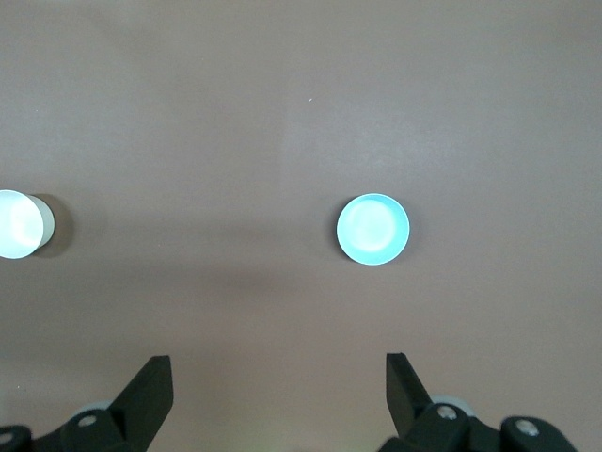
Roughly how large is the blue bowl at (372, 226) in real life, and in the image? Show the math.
Real size ≈ 12.1 cm
Opposite edges: (347, 254), (399, 203)
Size in the image = √((399 - 347)² + (254 - 203)²) = 73 px
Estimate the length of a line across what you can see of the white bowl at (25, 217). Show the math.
Real size ≈ 10.2 cm
Opposite edges: (27, 195), (27, 255)
Size in the image = 255 - 195 = 60 px
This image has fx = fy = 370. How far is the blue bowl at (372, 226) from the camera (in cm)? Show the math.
Distance = focal length · real size / size in the image = 370 · 12.1 / 73 = 61.3 cm
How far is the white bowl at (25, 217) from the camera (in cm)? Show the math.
Distance = focal length · real size / size in the image = 370 · 10.2 / 60 = 62.9 cm
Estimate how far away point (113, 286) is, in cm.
66.7
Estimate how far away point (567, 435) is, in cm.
67.5
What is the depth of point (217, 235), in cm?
64.9
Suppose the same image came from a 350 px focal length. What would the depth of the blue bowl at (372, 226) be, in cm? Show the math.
Distance = focal length · real size / size in the image = 350 · 12.1 / 73 = 58.0 cm
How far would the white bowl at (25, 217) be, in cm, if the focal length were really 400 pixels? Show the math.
Distance = focal length · real size / size in the image = 400 · 10.2 / 60 = 68.0 cm
